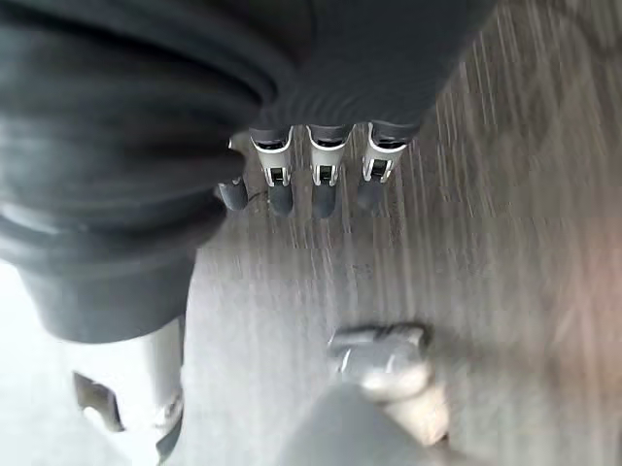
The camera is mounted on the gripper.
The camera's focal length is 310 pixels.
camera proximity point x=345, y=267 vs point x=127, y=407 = Point x=127, y=407
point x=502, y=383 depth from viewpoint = 18in
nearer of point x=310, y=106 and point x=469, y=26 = Point x=469, y=26
